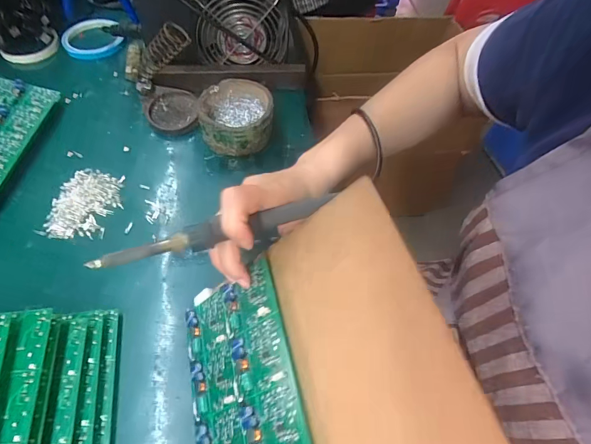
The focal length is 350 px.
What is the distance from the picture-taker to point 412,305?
200mm

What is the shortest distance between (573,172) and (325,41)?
85.7 centimetres

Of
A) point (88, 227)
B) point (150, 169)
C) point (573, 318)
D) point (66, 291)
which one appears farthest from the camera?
point (150, 169)

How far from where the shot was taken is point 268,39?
1.503 ft

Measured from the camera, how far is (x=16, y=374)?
0.760 ft

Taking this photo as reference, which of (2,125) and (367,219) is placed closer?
(367,219)

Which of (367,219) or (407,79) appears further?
(407,79)

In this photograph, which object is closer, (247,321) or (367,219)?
(367,219)

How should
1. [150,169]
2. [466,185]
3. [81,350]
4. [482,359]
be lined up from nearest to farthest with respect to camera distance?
[482,359]
[81,350]
[150,169]
[466,185]

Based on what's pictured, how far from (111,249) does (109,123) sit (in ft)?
0.60

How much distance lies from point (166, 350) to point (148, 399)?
4.1 centimetres

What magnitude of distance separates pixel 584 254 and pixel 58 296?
1.310ft

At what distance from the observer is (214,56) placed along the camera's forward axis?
45.9 centimetres

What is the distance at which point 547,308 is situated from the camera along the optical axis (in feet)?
0.63

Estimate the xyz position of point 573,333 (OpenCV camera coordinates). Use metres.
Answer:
(0.139, 0.057, 0.180)

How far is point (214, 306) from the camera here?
0.952ft

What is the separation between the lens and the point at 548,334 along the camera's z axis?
7.41 inches

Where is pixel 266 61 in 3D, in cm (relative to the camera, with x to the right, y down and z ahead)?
(-4.1, -20.9, 46.7)

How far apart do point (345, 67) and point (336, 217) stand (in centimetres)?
91.9

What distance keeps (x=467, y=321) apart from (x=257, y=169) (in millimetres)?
276

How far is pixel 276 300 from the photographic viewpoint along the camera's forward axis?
25.2 centimetres

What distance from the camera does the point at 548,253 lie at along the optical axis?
0.20m

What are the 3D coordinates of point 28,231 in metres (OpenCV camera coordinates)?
(-0.278, 0.010, 0.347)
